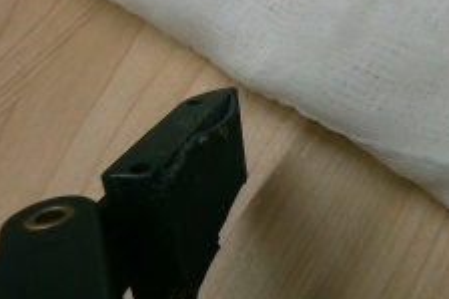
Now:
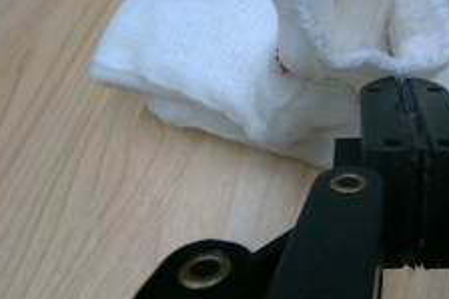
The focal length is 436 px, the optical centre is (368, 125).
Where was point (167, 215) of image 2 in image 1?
[28, 90]
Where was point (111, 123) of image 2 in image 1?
out of view
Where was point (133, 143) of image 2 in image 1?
[21, 3]
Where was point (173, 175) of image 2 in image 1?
[51, 47]
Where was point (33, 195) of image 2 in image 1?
out of view
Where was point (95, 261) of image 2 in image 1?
out of view
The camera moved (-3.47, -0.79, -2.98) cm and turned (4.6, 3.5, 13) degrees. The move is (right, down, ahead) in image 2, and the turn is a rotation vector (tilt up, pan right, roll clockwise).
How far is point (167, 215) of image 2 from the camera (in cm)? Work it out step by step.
Same point in image 1: (28, 90)
Lens distortion: too large to triangulate
Depth ~ 14.5 cm
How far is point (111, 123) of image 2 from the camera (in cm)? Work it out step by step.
Same point in image 1: out of view, so can't triangulate
Depth ~ 16.4 cm
